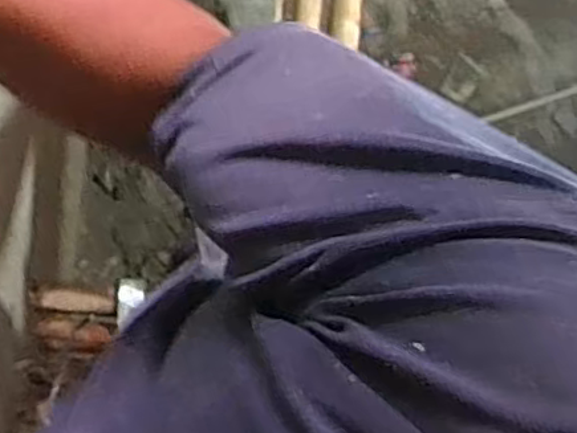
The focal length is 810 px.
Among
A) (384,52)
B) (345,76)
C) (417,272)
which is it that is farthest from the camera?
(384,52)

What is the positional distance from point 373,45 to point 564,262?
2.347m

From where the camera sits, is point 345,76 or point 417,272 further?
point 345,76

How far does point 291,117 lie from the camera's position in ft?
1.107

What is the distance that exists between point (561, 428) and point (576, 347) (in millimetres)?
20

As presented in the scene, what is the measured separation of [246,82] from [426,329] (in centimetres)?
17.0

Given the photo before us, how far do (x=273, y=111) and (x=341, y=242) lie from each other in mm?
91

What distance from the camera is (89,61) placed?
1.254 feet

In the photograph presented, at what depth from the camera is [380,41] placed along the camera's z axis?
254.4 cm

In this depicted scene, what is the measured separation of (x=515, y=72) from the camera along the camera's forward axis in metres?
2.607

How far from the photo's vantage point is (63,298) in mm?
1224

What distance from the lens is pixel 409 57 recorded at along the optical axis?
2.468 meters

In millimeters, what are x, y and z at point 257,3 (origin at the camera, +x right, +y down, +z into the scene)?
(-46, -321, 1199)

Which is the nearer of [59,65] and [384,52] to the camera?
[59,65]

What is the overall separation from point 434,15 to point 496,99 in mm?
336

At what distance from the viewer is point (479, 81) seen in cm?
263.0

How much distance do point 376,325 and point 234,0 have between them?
3.363 feet

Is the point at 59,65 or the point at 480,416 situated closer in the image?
the point at 480,416

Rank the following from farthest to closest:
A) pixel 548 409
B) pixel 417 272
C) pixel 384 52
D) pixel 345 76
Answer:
pixel 384 52
pixel 345 76
pixel 417 272
pixel 548 409

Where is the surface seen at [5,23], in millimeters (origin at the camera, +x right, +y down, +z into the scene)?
(-136, -93, 375)

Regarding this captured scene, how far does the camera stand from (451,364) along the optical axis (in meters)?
0.233

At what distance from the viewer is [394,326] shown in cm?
24.8

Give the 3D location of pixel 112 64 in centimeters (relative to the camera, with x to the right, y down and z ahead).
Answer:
(-8.5, -7.4, 38.3)
